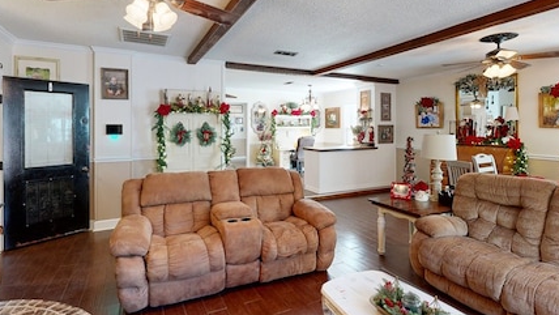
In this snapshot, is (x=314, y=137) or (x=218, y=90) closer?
(x=218, y=90)

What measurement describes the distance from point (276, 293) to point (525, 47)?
4777mm

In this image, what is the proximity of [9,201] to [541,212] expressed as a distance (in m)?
5.36

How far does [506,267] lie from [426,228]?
0.68 meters

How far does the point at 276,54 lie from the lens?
15.9ft

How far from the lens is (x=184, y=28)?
3.64m

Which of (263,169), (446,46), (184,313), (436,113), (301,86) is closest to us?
(184,313)

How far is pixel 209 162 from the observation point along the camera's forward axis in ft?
17.4

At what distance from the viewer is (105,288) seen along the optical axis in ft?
9.55

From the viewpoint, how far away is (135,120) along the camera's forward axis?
15.9 ft

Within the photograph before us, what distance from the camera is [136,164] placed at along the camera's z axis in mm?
4901

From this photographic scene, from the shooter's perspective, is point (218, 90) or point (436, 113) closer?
point (218, 90)

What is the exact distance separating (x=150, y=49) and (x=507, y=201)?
15.1ft

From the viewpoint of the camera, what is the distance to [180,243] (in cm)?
272

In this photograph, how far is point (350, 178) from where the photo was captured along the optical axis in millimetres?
7009

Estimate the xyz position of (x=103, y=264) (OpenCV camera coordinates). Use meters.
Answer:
(-1.85, 1.13, 3.41)

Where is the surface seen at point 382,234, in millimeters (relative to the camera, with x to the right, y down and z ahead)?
(1162, 869, 3612)

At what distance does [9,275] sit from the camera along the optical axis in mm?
3132

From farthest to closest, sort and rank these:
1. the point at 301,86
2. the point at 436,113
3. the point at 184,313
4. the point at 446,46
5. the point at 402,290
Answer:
the point at 301,86, the point at 436,113, the point at 446,46, the point at 184,313, the point at 402,290

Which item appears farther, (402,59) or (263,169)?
(402,59)

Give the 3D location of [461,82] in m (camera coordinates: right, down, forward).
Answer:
(3.43, -1.40, 5.95)

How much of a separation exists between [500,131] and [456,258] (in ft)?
12.9

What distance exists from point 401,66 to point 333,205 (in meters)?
2.86
